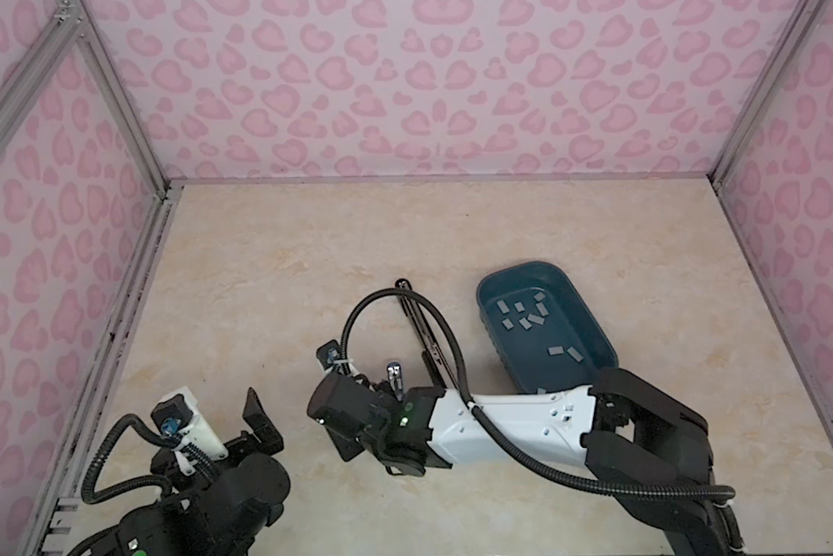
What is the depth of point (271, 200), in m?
1.217
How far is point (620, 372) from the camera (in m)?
0.514
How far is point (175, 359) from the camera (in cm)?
98.3
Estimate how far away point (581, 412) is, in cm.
51.1
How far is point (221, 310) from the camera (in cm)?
104.4
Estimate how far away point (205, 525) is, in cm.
55.9
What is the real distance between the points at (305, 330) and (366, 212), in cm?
28.5
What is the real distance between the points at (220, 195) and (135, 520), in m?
0.763
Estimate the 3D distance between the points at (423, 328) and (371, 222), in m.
0.276
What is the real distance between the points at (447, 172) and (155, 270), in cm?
61.4
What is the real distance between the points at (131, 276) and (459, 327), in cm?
64.5
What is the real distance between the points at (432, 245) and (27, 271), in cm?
66.1
